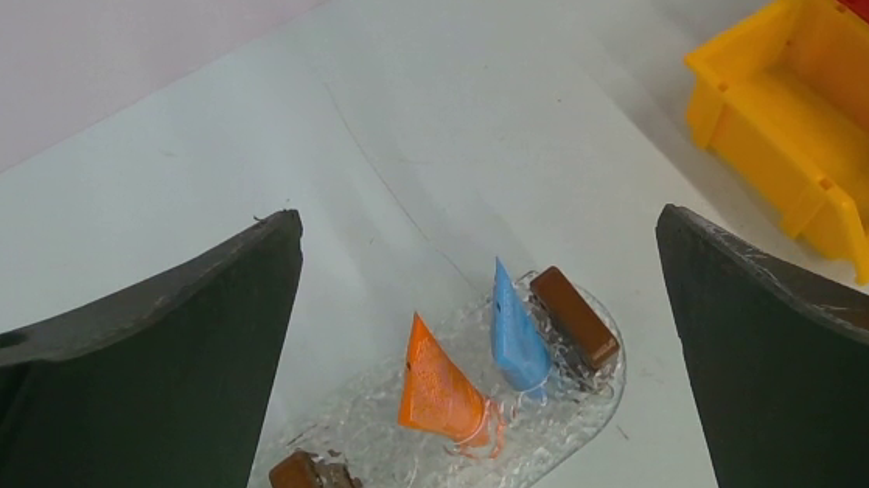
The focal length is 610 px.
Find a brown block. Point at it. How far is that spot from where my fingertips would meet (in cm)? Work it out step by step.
Where the fingertips would meet: at (482, 229), depth ≈ 14.9 cm
Brown block: at (566, 306), depth ≈ 33.6 cm
Ahead = object depth − fingertip depth = 33.6 − 14.9 = 18.7 cm
Right of the fingertips ≈ 4.4 cm
Down from the fingertips ≈ 6.5 cm
Distance = √(ahead² + right² + down²) = √(18.7² + 4.4² + 6.5²) = 20.3 cm
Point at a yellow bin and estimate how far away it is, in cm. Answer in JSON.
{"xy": [849, 132], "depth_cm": 45.7}
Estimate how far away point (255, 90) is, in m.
0.550
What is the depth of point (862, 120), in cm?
45.1
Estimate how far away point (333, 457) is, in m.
0.382
